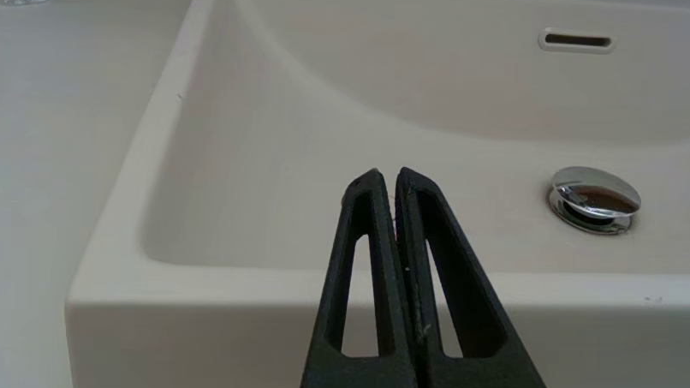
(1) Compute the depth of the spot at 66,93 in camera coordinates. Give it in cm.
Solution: 36.9 centimeters
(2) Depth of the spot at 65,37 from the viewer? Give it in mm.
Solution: 438 millimeters
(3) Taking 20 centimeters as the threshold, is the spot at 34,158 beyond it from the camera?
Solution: Yep
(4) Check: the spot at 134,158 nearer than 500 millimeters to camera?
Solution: Yep
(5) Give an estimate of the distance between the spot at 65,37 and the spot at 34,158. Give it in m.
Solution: 0.169 meters
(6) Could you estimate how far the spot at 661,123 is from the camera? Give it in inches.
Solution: 20.0 inches
